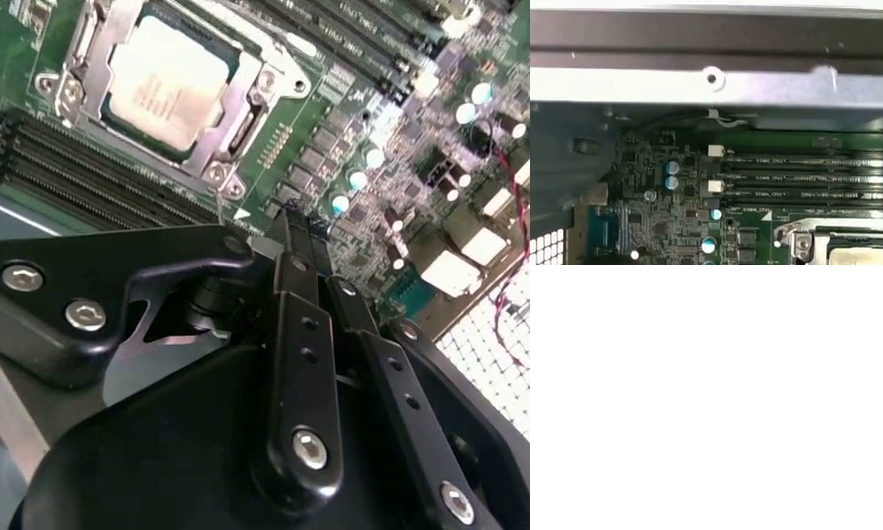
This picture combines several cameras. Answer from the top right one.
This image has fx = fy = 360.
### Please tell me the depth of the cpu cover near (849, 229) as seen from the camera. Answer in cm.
Approximately 20.7 centimetres

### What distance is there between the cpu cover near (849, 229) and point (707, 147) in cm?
Approximately 10.0 centimetres

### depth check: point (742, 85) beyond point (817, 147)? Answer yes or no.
No

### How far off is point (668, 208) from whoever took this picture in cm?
Approximately 22.0 centimetres

